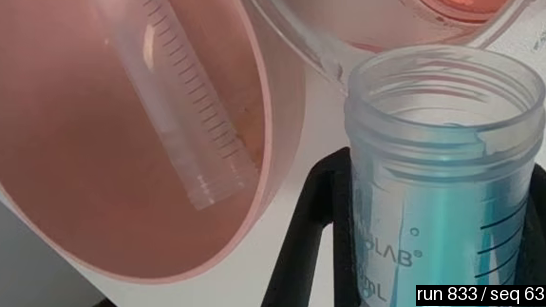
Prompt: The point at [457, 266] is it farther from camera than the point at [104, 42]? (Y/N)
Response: N

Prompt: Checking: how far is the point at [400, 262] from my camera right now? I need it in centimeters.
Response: 10.2 cm or so.

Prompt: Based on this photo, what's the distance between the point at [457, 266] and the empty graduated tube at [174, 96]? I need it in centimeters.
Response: 18.5 cm

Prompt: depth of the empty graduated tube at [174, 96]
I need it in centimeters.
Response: Close to 26.5 cm.

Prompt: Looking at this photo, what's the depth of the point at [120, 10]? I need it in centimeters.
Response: Roughly 27.1 cm from the viewpoint.

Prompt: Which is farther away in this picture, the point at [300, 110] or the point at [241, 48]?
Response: That's the point at [241, 48].

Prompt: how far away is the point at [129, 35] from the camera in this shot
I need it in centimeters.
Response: Around 26.9 cm.

